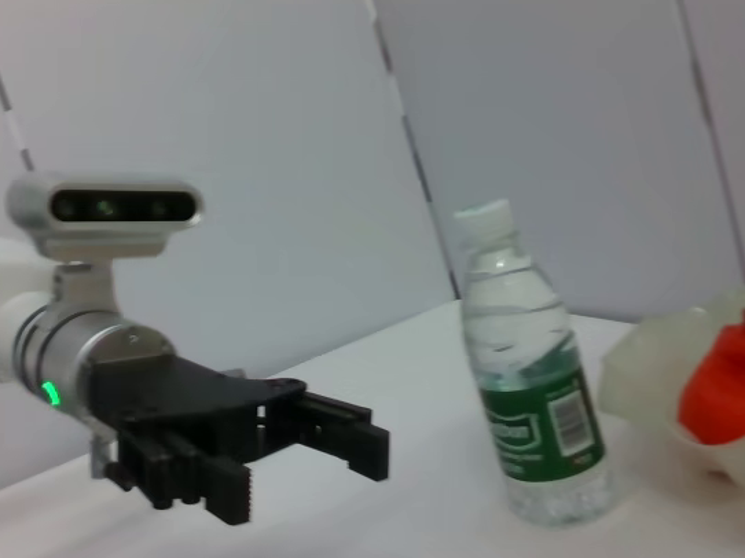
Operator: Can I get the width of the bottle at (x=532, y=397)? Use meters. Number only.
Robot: 0.057
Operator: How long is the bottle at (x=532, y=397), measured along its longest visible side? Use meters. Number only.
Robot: 0.178
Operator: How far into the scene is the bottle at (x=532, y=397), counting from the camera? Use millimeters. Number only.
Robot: 439
